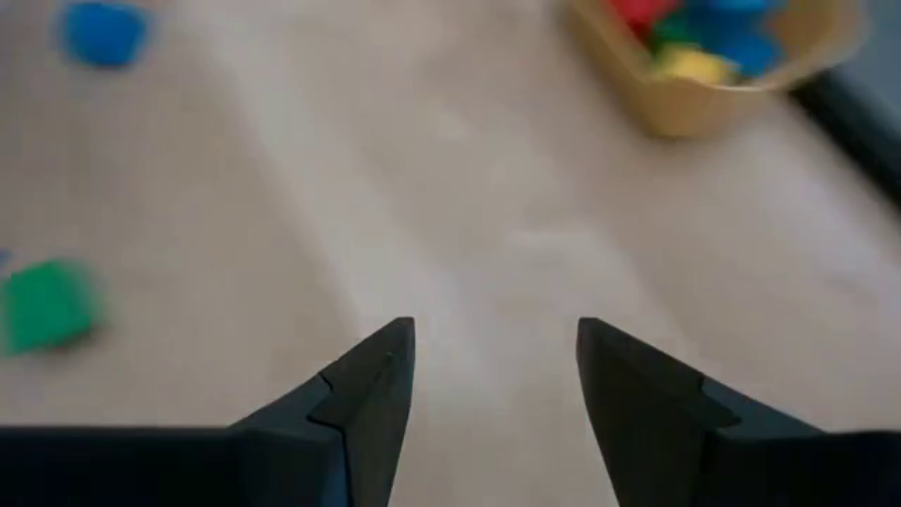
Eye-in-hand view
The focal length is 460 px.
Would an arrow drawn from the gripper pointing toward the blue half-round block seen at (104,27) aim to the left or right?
left
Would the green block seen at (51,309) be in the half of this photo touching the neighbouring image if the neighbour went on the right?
no
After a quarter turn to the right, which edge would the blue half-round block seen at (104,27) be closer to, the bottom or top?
top
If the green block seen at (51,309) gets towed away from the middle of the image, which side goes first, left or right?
left
